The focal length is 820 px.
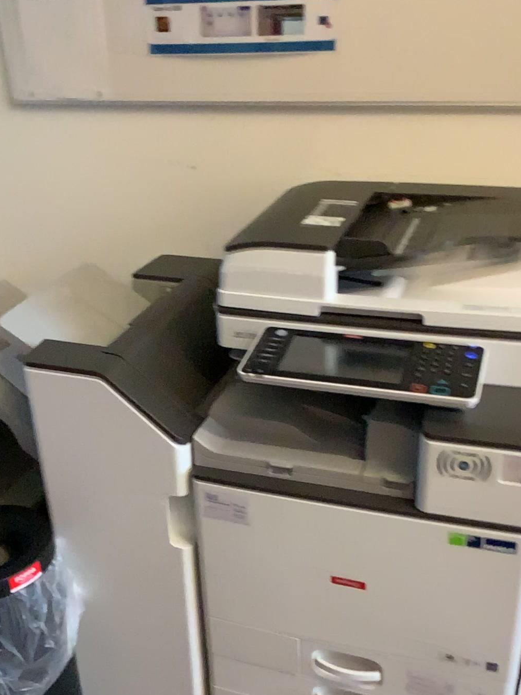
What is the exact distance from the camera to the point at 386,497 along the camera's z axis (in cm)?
137

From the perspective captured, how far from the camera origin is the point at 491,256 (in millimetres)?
1515

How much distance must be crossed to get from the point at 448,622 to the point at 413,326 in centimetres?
51

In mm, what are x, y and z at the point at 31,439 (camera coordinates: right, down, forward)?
(-466, 187, 1661)

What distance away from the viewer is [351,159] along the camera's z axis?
1.83 metres

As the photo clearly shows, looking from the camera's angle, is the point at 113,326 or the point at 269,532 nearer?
the point at 269,532

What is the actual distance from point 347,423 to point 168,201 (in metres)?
0.81

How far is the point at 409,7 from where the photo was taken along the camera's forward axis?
1.66m

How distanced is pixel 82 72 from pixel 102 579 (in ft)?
3.71

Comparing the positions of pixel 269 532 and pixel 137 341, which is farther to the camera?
pixel 137 341

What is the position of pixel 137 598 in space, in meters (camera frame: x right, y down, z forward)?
(-0.25, 0.51, 1.63)

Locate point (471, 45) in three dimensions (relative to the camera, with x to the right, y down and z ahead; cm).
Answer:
(41, -59, 165)

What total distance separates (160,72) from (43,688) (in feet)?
4.34

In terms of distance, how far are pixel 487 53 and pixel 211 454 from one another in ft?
3.11

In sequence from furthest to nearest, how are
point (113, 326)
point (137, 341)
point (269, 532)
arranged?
point (113, 326) > point (137, 341) > point (269, 532)

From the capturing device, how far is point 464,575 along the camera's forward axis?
4.40 feet

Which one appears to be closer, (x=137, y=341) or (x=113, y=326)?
(x=137, y=341)

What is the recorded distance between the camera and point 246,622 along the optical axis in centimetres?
156

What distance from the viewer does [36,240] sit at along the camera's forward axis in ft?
7.06

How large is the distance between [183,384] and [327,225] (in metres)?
0.40

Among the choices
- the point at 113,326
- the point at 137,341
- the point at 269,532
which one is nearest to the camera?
the point at 269,532

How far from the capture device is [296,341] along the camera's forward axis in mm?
1448

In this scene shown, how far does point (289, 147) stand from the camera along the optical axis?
6.10 feet
